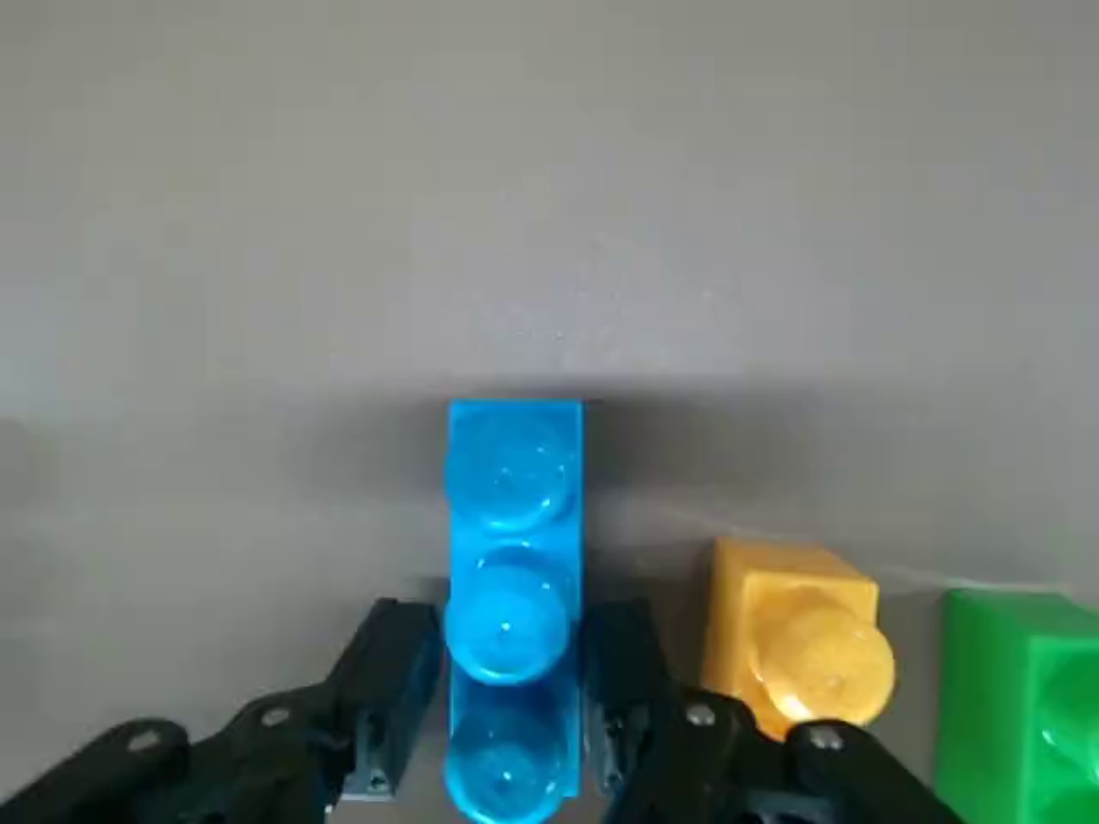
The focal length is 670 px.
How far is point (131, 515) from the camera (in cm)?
19.8
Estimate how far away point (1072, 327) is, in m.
0.182
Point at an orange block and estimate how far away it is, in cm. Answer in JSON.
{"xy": [795, 644], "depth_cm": 13.9}
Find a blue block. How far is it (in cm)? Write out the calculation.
Position in the image: (517, 450)
Edge pixels: (447, 611), (581, 612)
Apparent size = sqrt((581 - 447)^2 + (612 - 611)^2) = 134 px
Real size ≈ 2.9 cm
Depth = focal length * real size / apparent size = 670 * 2.9 / 134 = 14.5 cm
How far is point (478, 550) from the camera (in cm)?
14.5
